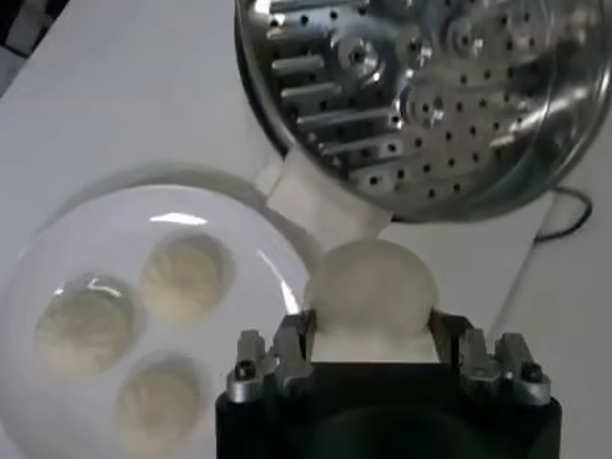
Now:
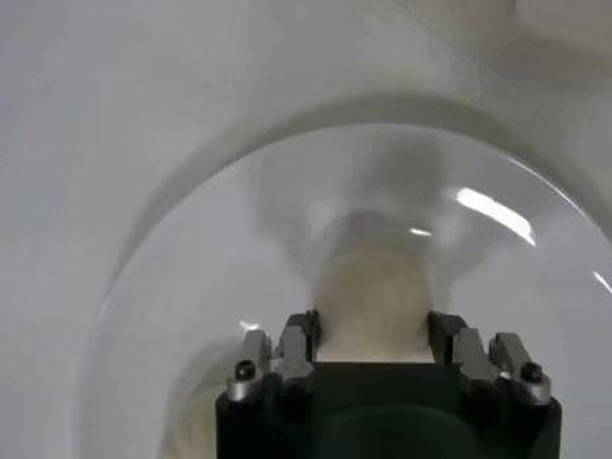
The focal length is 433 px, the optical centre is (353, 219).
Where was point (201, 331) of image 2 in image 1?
[88, 263]
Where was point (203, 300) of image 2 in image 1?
[96, 247]
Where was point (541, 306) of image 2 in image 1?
[277, 312]
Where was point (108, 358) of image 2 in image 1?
[31, 259]
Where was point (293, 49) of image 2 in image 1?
[197, 138]
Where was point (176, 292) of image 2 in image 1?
[83, 237]
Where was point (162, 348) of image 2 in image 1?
[62, 265]
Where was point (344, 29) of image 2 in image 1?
[227, 138]
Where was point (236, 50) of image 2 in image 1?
[167, 127]
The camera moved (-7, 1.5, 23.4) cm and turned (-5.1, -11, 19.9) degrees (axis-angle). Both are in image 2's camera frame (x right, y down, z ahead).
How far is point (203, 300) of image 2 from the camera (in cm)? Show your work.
In image 1: (96, 247)
Lens distortion: small
Without the rotation = (96, 247) rotated by (5.1, 11, -19.9) degrees = (214, 273)
Disparity in y = 273 − 300 = -27 px
Pixels from centre = 273 − 219 = 54 px
Depth = (focal length × move down − pixels from centre × move ahead) ÷ disparity = (433 × 1.5 − 54 × 23.4) ÷ (-27) = (649.5 − 1263.6) ÷ (-27) = -614.1 ÷ (-27) = 22.7 cm
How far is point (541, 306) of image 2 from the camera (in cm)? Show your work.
In image 1: (277, 312)
Lens distortion: small
Without the rotation = (277, 312) rotated by (5.1, 11, -19.9) degrees = (388, 278)
Disparity in x = 388 − 541 = -153 px
Pixels from centre = 388 − 353 = 35 px
Depth = (focal length × move right − pixels from centre × move ahead) ÷ disparity = (433 × (-7) − 35 × 23.4) ÷ (-153) = (-3031 − 819) ÷ (-153) = -3850 ÷ (-153) = 25.2 cm
